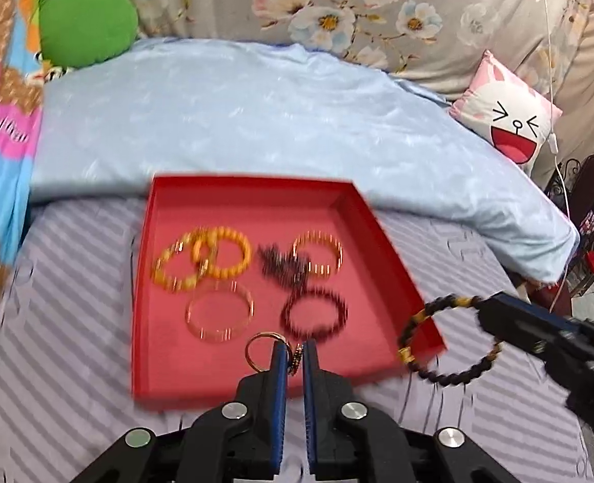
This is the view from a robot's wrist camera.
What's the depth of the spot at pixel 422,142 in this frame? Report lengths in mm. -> 638
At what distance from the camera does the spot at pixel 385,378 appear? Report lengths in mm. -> 239
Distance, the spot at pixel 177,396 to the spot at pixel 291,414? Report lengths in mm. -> 95
